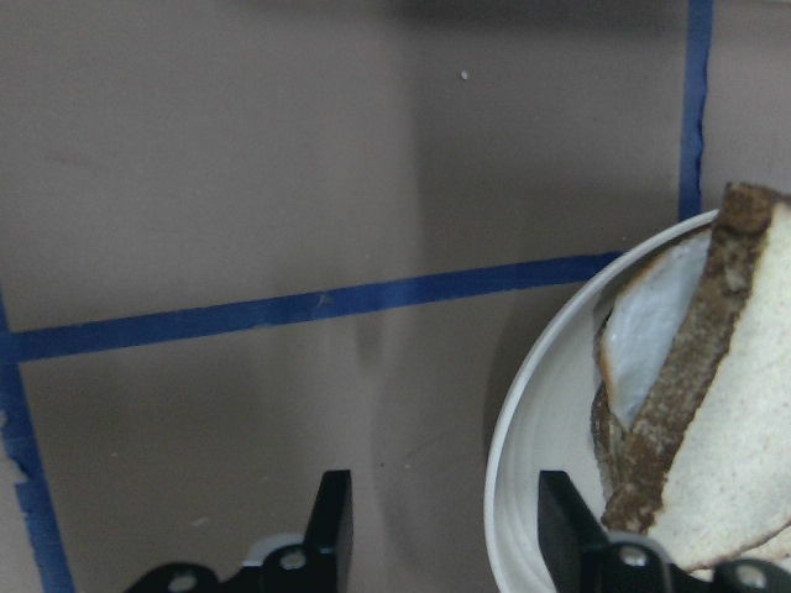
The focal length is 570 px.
> Where's the bread at <698, 475> relative to the claw, left or right?
Right.
> The bread at <698, 475>: how far in front of the fingers, along the direction the hand points?
About 2.1cm.
